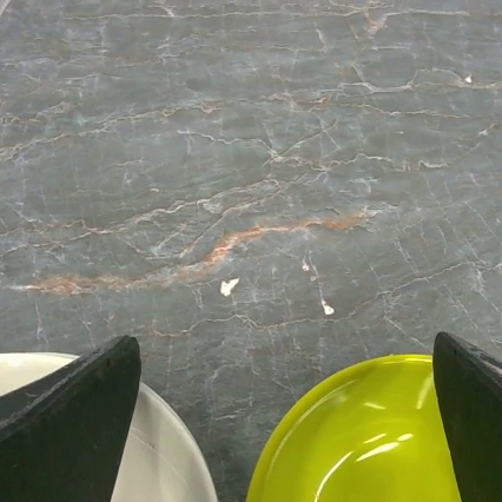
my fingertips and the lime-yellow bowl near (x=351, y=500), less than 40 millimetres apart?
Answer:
no
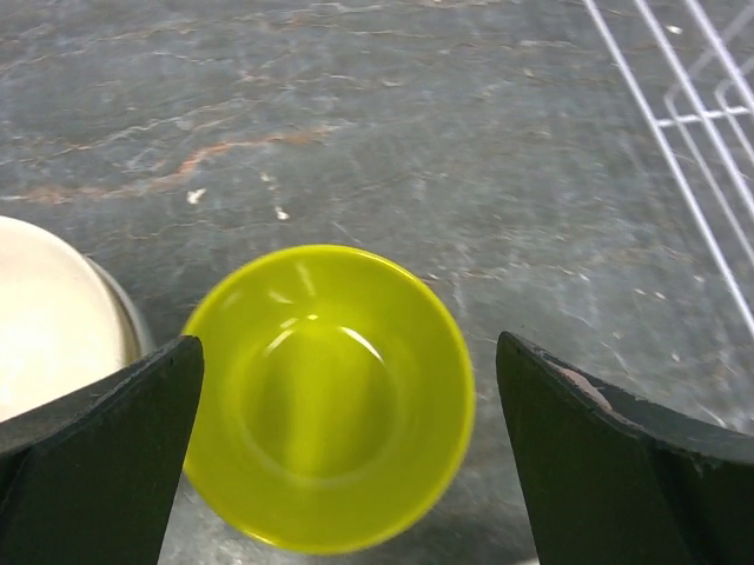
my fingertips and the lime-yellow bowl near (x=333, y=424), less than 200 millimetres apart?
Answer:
yes
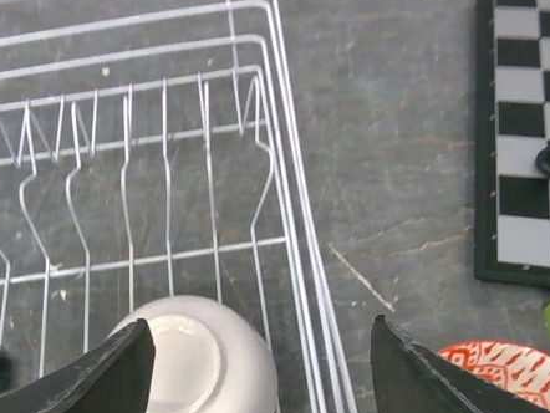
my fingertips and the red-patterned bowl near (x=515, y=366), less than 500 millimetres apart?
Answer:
yes
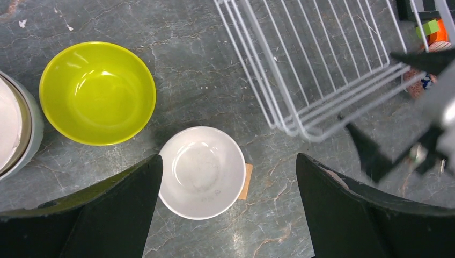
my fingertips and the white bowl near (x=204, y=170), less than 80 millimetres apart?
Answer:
no
